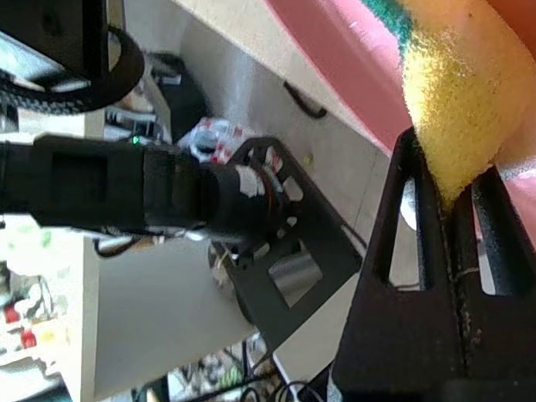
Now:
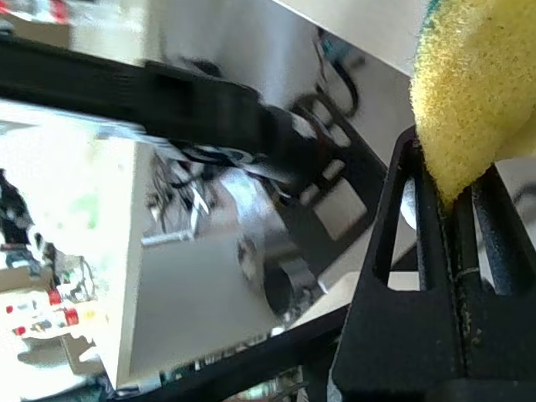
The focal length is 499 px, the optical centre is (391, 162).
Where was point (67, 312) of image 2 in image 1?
[24, 335]
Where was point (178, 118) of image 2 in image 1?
[86, 203]
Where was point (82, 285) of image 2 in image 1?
[40, 303]
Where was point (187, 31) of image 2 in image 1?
[147, 21]
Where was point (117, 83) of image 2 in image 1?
[10, 171]
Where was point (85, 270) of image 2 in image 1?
[43, 288]
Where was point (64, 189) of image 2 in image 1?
hidden
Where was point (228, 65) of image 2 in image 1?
[194, 58]
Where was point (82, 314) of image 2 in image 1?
[40, 336]
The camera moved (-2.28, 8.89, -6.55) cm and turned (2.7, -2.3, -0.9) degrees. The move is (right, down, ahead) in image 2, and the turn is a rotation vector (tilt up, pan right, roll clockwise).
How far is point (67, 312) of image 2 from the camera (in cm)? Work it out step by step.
Same point in image 1: (24, 335)
Lens distortion: small
Without the rotation = (24, 335) rotated by (-2.7, 2.3, 0.9) degrees = (45, 351)
Parallax in y = 351 − 312 = 39 px
Pixels from centre = 351 − 162 = 189 px
Depth = (focal length × move down − pixels from centre × move ahead) / parallax = (499 × 8.89 − 189 × (-6.55)) / 39 = (4436.11 − (-1237.95)) / 39 = 5674.06 / 39 = 145.5 cm
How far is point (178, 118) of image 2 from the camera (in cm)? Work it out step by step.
Same point in image 1: (86, 203)
Lens distortion: small
Without the rotation = (86, 203) rotated by (-2.7, 2.3, 0.9) degrees = (111, 221)
Parallax in y = 221 − 118 = 103 px
Pixels from centre = 221 − 162 = 59 px
Depth = (focal length × move down − pixels from centre × move ahead) / parallax = (499 × 8.89 − 59 × (-6.55)) / 103 = (4436.11 − (-386.45)) / 103 = 4822.56 / 103 = 46.8 cm
